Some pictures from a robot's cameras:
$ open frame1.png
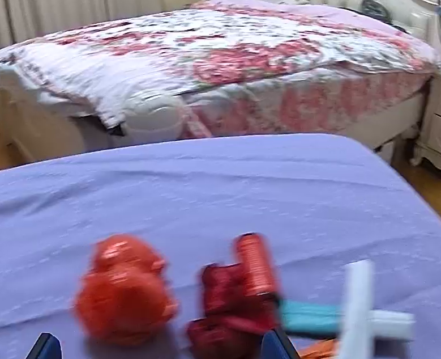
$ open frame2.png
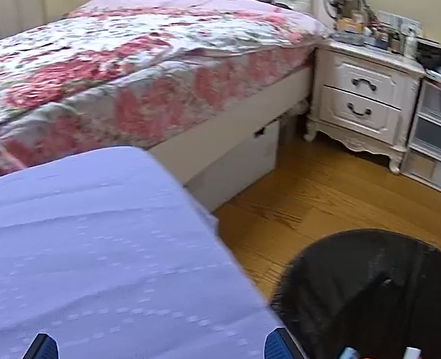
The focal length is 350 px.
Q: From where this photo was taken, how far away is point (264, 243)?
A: Close to 1.184 metres.
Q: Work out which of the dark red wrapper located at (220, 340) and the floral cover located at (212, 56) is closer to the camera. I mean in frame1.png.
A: the dark red wrapper
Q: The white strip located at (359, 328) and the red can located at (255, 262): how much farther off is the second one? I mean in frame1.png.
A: That's about 0.049 metres.
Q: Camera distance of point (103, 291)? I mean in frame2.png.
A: 0.191 metres, roughly.
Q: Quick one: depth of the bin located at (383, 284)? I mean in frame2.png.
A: About 0.355 metres from the camera.
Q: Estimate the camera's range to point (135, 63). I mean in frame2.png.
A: Approximately 0.756 metres.
